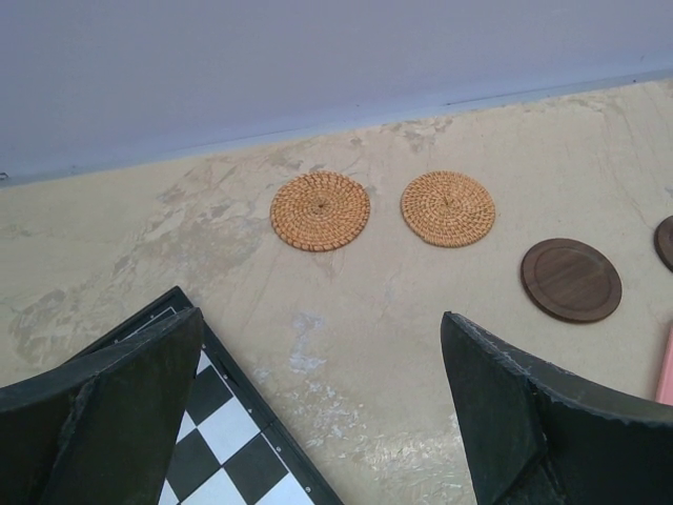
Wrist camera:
1. If this photo were rotated a quarter turn clockwise, which part would the dark brown coaster seen at (571, 281) end up in, top or bottom?
A. bottom
B. top
A
2. The dark brown coaster seen at (571, 281) would end up on which side, right or left, if the picture were turned through 180°?
A. left
B. right
A
